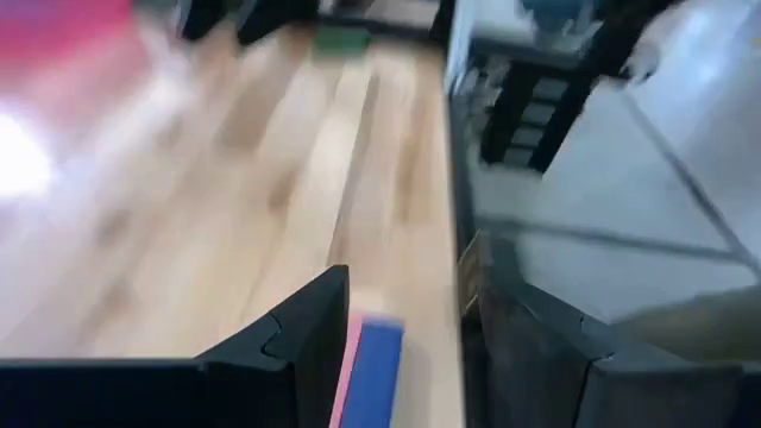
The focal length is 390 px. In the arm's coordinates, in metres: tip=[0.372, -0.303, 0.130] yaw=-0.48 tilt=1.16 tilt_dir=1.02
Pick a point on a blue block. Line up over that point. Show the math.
Blue block: pixel (379, 356)
Where the gripper would land: below the picture
Gap right in the picture ≈ 0.007 m
Gap up in the picture ≈ 0.041 m
Picture right, in the arm's axes = (cos(yaw), sin(yaw)) = (cos(-0.48), sin(-0.48)) = (0.887, -0.462)
Picture up, in the arm's axes = (-sin(yaw), cos(yaw)) = (0.462, 0.887)
Move = gap right * picture right + gap up * picture up = 0.007 * (0.887, -0.462) + 0.041 * (0.462, 0.887) = (0.025, 0.033) m
New position = tip + move = (0.372, -0.303) + (0.025, 0.033) = (0.397, -0.270) m
Length of the move = sqrt(0.025^2 + 0.033^2) = 0.041 m
Lined up before the move (within 0.02 m)? 0.041 >= 0.02, so no
